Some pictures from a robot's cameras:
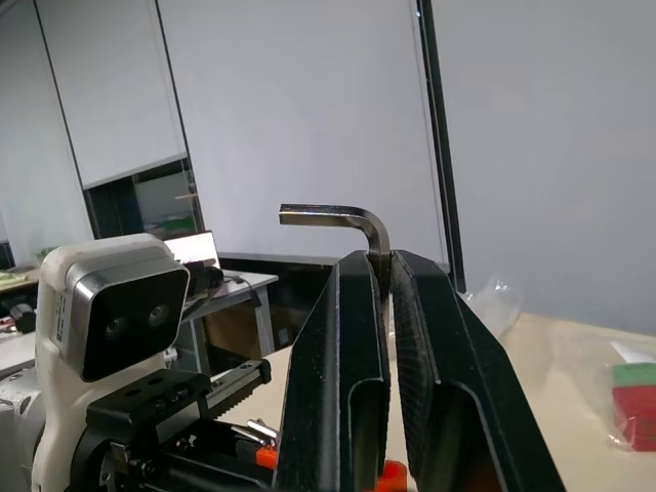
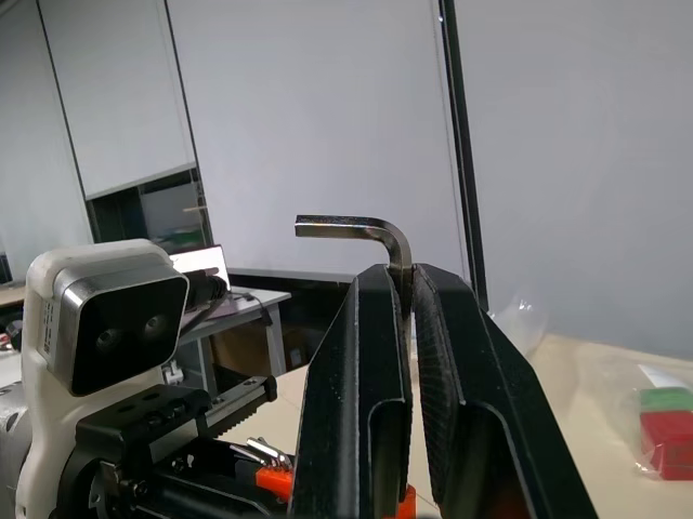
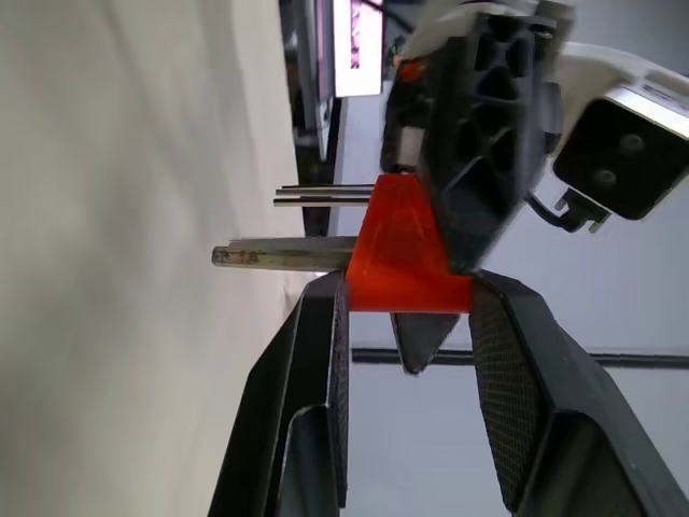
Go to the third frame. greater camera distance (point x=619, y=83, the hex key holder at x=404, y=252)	Point x=619, y=83
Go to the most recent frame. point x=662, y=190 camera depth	14.4 cm
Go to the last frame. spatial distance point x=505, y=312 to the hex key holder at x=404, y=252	2.9 cm
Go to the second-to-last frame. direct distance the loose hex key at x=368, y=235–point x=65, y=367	9.7 cm
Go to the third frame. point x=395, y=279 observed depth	9.1 cm
